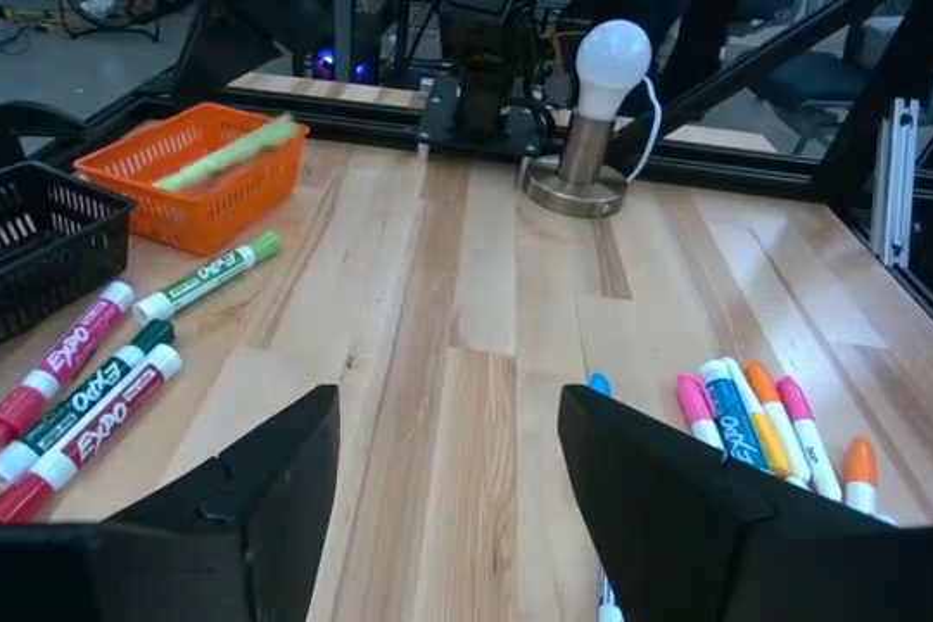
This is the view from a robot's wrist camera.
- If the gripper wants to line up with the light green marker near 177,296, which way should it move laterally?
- Left
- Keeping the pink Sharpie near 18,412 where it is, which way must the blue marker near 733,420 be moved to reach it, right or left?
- Left
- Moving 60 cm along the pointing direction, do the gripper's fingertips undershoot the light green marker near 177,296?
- No
